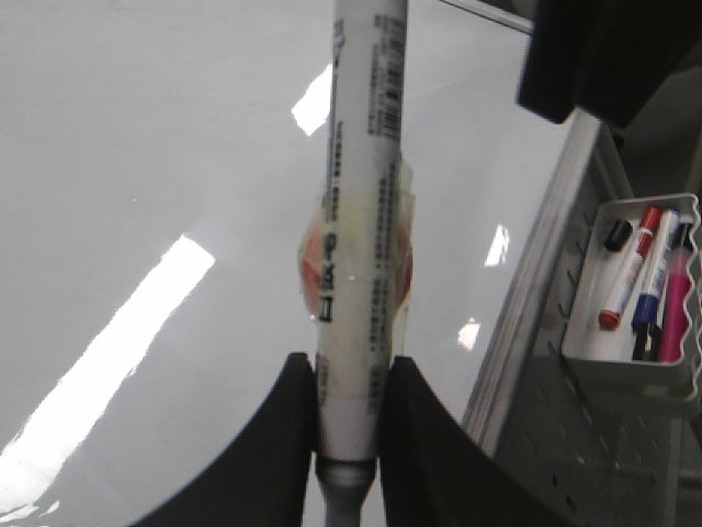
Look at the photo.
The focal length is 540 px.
Looking at this photo, is the surface at column 569, row 45 or the surface at column 20, row 56 farther from where the picture was taken?

The surface at column 20, row 56 lies farther out.

Looking at this photo, is the surface at column 520, row 60 or the surface at column 529, row 424 farther from where the picture was taken?

The surface at column 520, row 60 lies farther out.

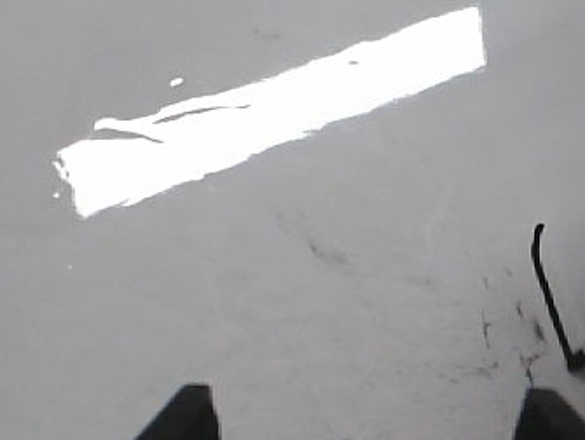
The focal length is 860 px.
Looking at this photo, is the surface at column 213, row 439 or the surface at column 529, row 124 farther from where the picture was taken?

The surface at column 529, row 124 lies farther out.

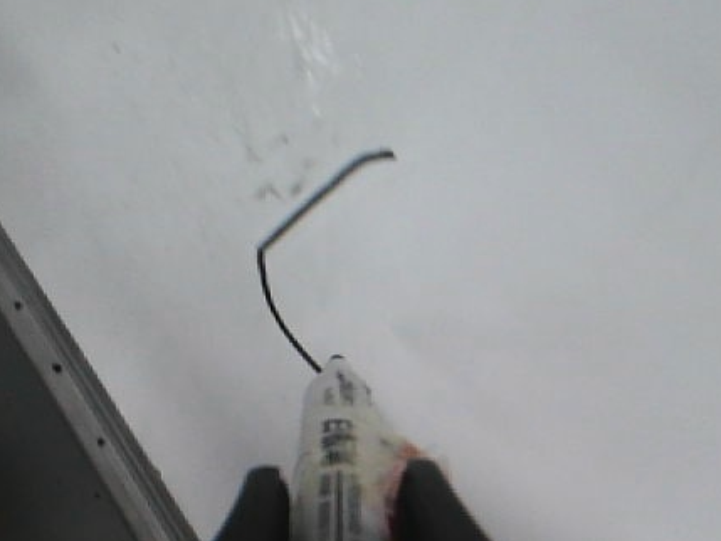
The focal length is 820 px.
Looking at this photo, is the surface at column 476, row 498 or the surface at column 108, row 232 farther from where the picture was taken?

The surface at column 108, row 232 lies farther out.

